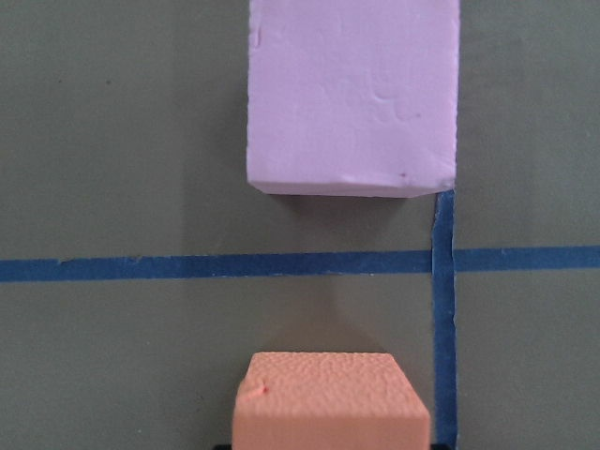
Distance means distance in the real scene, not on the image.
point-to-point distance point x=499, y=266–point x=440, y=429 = 3 inches
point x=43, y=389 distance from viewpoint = 7 inches
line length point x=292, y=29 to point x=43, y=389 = 7 inches
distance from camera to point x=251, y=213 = 7 inches
